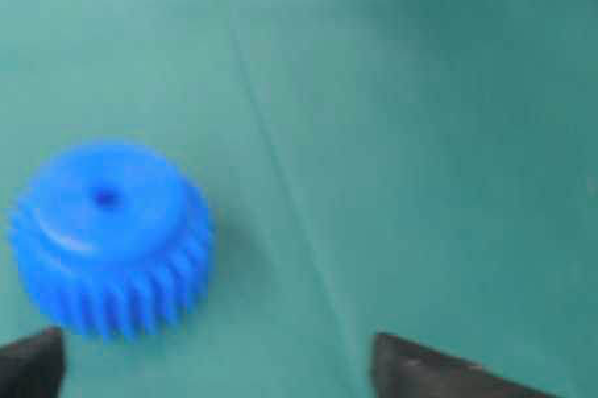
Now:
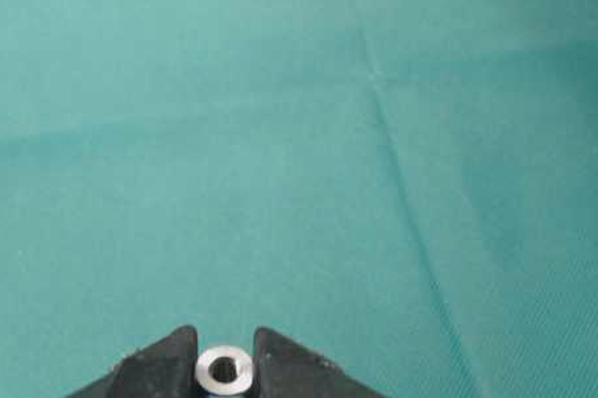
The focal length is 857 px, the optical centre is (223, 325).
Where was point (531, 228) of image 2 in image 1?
[328, 95]
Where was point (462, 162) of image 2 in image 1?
[285, 59]
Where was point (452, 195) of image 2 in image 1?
[277, 77]
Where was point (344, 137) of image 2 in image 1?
[206, 45]
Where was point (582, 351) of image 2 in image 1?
[356, 160]
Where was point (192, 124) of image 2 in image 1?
[102, 39]
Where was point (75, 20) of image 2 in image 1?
out of view
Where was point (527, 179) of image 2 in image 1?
[327, 68]
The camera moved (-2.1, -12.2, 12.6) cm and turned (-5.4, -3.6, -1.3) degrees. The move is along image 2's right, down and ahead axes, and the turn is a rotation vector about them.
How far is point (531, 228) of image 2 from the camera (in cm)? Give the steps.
In image 1: (328, 95)
Lens distortion: small
Corrected for the turn = (328, 95) rotated by (5.4, 3.6, 1.3) degrees = (394, 6)
Parallax in y = 6 - 228 = -222 px
Pixels from centre = 6 - 325 = -319 px
Depth = (focal length * move down - pixels from centre * move ahead) / parallax = (857 * (-12.2) - (-319) * 12.6) / (-222) = (-10455.4 - (-4019.4)) / (-222) = -6436 / (-222) = 29.0 cm
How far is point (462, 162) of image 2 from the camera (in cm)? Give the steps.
In image 1: (285, 59)
Lens distortion: small
Corrected for the turn = (285, 59) rotated by (5.4, 3.6, 1.3) degrees = (350, -33)
Parallax in y = -33 - 162 = -195 px
Pixels from centre = -33 - 325 = -358 px
Depth = (focal length * move down - pixels from centre * move ahead) / parallax = (857 * (-12.2) - (-358) * 12.6) / (-195) = (-10455.4 - (-4510.8)) / (-195) = -5944.6 / (-195) = 30.5 cm
